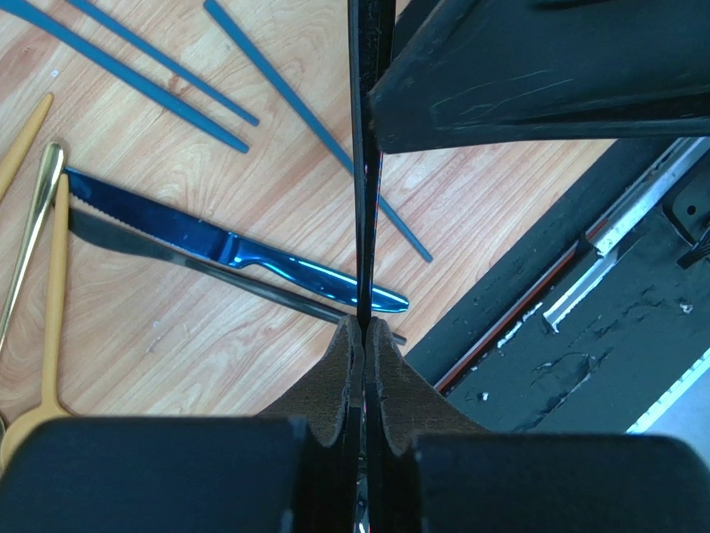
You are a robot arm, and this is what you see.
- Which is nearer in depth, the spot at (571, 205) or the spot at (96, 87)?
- the spot at (96, 87)
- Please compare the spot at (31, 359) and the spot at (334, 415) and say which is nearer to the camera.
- the spot at (334, 415)
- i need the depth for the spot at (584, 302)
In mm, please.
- 310 mm
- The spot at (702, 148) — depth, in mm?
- 300 mm
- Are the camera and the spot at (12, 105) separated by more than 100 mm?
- yes
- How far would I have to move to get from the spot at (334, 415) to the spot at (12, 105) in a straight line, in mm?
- 274 mm
